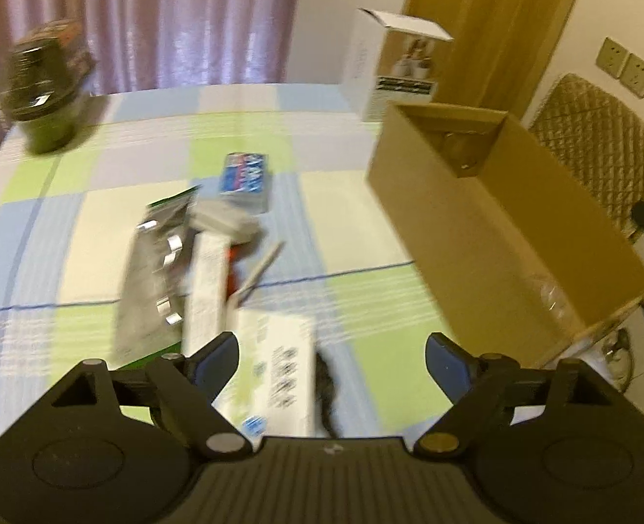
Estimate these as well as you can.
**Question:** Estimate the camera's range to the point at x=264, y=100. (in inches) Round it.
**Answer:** 24 inches

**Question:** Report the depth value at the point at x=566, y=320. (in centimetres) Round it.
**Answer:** 39 centimetres

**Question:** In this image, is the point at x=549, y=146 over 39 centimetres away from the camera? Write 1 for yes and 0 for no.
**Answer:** 1

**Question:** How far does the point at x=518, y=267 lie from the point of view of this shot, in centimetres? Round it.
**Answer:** 26 centimetres

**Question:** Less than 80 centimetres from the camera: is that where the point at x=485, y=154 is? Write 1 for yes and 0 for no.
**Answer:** 1

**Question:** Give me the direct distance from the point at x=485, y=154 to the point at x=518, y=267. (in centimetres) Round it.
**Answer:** 33 centimetres

